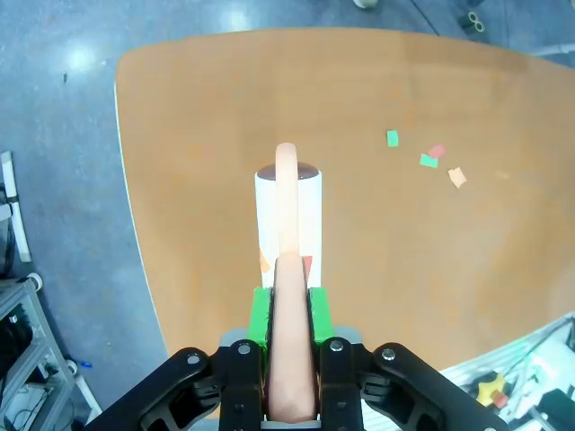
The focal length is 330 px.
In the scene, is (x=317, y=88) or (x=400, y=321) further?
(x=400, y=321)

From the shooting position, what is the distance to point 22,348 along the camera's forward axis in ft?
3.388

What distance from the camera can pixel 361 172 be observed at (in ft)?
1.395

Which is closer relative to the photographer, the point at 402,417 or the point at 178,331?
the point at 402,417

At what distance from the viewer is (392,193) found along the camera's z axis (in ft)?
1.435

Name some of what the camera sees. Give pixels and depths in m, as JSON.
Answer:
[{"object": "lint roller", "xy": [287, 211], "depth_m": 0.154}, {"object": "paper scraps", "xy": [430, 161], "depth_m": 0.433}, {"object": "table", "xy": [199, 118], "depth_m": 0.382}]

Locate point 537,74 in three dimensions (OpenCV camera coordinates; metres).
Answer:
(0.457, -0.265, 0.421)

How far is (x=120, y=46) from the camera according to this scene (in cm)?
102.1

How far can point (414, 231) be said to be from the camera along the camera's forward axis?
0.455 meters

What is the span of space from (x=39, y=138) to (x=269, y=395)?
4.772 ft

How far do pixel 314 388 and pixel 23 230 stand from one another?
5.140ft

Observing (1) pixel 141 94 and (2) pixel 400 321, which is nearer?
(1) pixel 141 94

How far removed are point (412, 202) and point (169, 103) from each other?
0.357 meters

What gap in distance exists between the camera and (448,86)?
40.8cm

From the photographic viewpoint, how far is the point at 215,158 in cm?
39.6

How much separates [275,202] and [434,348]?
0.510 metres

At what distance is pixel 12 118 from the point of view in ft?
3.278

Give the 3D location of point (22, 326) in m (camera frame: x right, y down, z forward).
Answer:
(-1.197, 0.478, 1.068)
